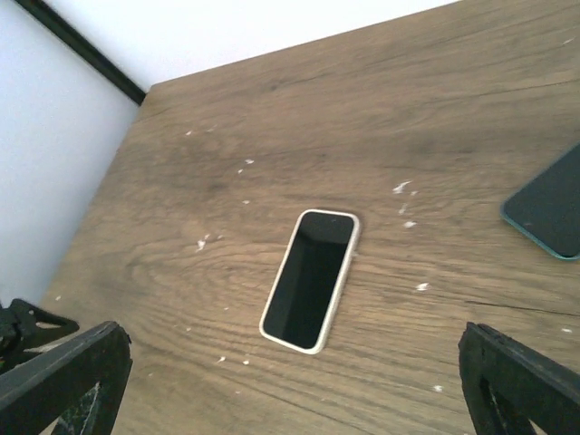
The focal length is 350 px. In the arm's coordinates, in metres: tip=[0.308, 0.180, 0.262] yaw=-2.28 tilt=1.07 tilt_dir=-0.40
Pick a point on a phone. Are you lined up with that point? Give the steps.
Phone: at (304, 294)
Going straight down, the gripper lands at: (442, 405)
Gap right in the image ≈ -0.113 m
Gap up in the image ≈ 0.105 m
Image right, in the arm's axes = (cos(yaw), sin(yaw)) = (cos(-2.28), sin(-2.28)) = (-0.651, -0.759)
Image up, in the arm's axes = (-sin(yaw), cos(yaw)) = (0.759, -0.651)
Move = gap right * image right + gap up * image up = -0.113 * (-0.651, -0.759) + 0.105 * (0.759, -0.651) = (0.153, 0.017) m
Goal = tip + move = (0.308, 0.180) + (0.153, 0.017) = (0.461, 0.197) m
Distance to move = sqrt(0.153^2 + 0.017^2) = 0.154 m
Lined up (within 0.02 m)? 0.154 >= 0.02, so no
